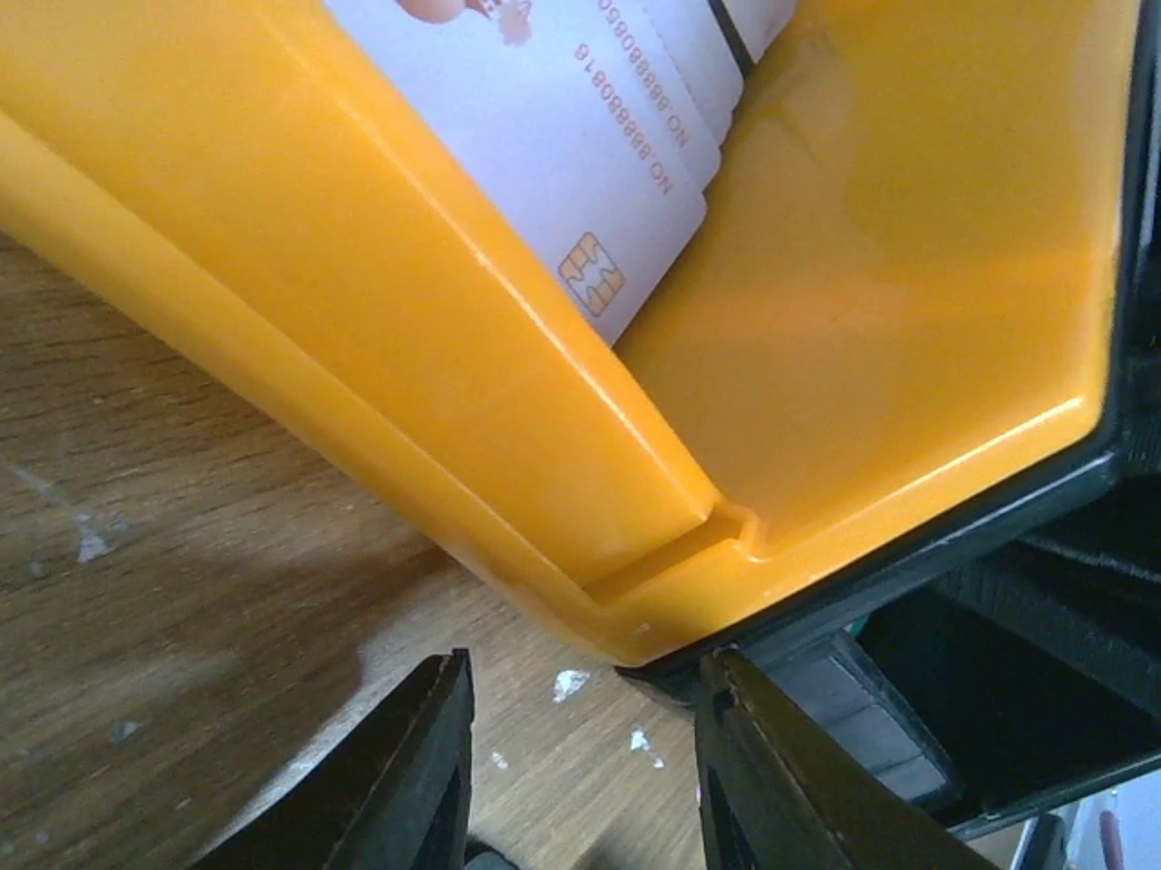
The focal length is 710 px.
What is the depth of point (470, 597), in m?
0.115
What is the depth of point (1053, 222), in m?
0.085
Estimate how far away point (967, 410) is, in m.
0.079
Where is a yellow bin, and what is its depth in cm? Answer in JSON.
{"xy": [877, 339], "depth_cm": 8.9}
